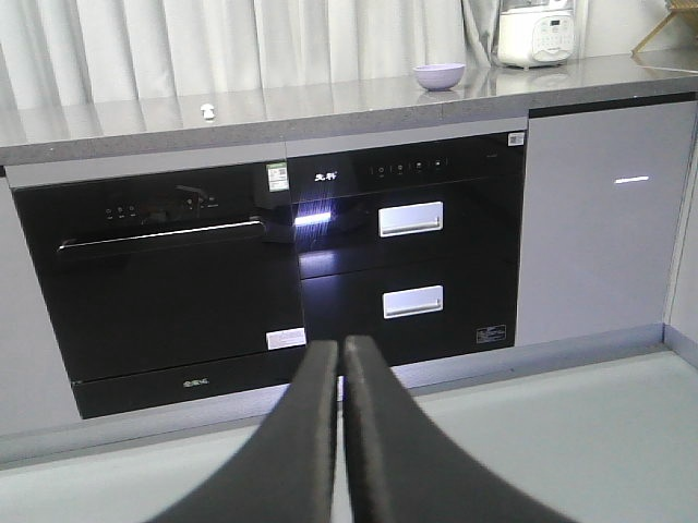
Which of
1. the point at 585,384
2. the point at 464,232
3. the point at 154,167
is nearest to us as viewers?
the point at 154,167

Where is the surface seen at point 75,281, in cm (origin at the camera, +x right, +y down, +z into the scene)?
(-59.1, 9.4, 124.4)

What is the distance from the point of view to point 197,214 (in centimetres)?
124.5

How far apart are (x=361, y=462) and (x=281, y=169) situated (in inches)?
46.31

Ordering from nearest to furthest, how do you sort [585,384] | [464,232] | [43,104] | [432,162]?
[432,162], [464,232], [585,384], [43,104]

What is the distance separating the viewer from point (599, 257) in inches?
58.51

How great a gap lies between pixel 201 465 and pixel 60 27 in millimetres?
1321

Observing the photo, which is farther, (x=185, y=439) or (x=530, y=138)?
(x=185, y=439)

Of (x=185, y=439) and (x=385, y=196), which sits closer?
(x=385, y=196)

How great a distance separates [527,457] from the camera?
1.306 m

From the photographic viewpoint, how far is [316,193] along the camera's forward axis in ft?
4.192

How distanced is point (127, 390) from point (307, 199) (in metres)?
0.666

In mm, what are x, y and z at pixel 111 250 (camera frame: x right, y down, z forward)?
(-500, 22, 1220)

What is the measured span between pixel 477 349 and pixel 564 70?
2.791ft

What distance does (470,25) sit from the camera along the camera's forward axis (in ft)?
5.924

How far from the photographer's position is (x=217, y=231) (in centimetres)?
124.2

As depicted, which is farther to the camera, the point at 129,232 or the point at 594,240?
the point at 594,240

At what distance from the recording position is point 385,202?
131.9 cm

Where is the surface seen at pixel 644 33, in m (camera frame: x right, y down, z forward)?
(1.076, -0.726, 1.915)

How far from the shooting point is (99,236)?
122.3cm

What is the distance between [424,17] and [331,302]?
102.2cm

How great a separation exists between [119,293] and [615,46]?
180.4cm

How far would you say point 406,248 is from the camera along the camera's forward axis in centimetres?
137.9
